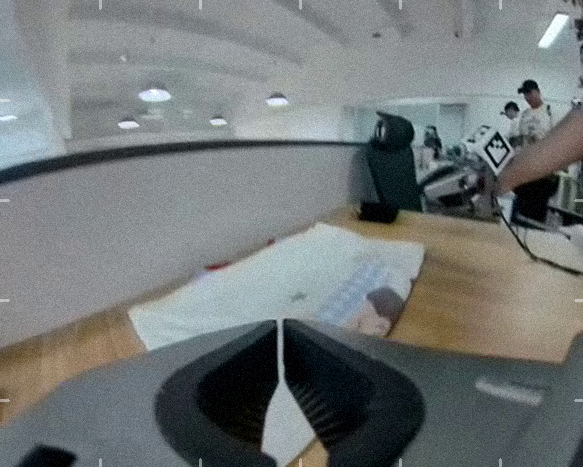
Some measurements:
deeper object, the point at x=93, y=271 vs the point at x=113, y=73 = the point at x=113, y=73
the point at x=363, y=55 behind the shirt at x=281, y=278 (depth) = 13ft
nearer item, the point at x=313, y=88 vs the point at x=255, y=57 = the point at x=255, y=57
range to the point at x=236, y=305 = 1ft
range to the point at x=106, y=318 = 1ft
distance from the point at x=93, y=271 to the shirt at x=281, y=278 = 1ft
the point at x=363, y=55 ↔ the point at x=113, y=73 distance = 20ft
